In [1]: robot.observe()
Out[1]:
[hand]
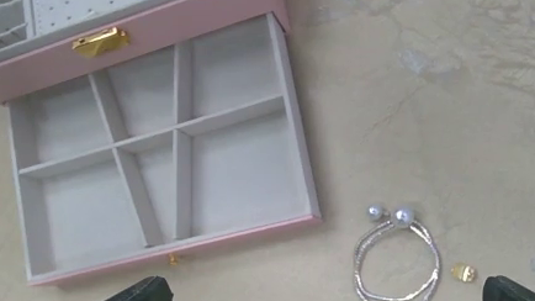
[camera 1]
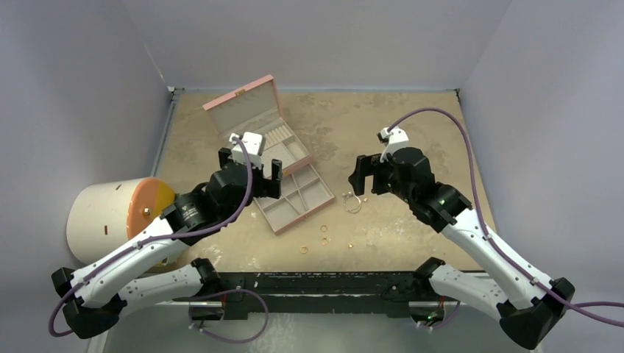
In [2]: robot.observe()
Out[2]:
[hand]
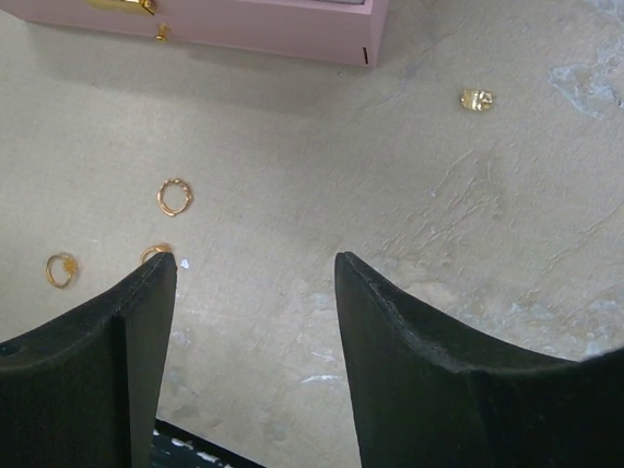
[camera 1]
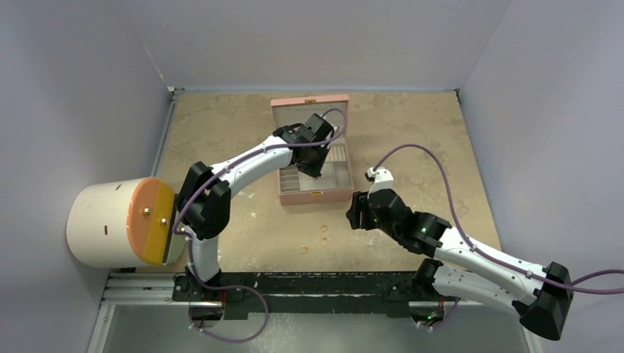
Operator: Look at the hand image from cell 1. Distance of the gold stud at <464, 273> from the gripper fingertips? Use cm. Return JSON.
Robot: {"answer_cm": 21.5}
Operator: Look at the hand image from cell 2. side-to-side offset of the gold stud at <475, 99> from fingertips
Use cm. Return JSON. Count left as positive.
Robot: {"left_cm": -11.1}
